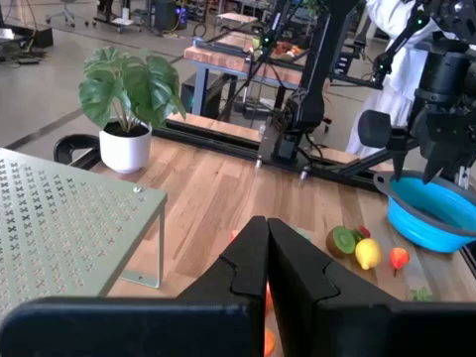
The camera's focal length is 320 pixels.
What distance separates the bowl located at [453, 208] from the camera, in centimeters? Looks like 66.5 centimeters.
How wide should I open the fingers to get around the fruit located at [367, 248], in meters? roughly 0.040 meters
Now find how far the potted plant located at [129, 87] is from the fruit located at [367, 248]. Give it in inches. It comes to 17.9 inches.
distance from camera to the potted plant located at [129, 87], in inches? The camera is 19.6 inches from the potted plant located at [129, 87].
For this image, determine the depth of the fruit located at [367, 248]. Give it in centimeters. It's about 51.6 centimeters away.
